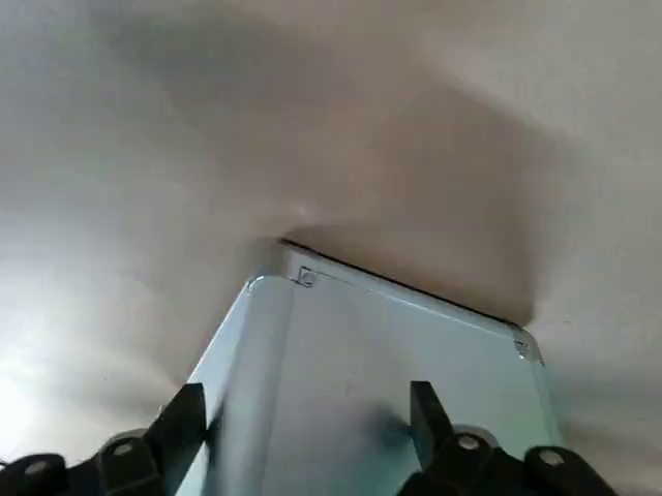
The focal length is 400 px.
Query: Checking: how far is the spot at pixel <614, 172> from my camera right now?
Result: About 140 mm.
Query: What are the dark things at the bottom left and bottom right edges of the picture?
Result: Black gripper fingers
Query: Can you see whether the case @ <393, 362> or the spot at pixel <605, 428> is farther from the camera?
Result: The spot at pixel <605, 428>.
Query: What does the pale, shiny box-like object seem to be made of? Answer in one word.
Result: Metal
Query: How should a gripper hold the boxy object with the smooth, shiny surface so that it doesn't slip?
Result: Grip it firmly and squarely on opposite sides, and lift it slowly while keeping it level.
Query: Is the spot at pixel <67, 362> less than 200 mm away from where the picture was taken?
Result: No.
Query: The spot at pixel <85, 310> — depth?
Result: About 246 mm.
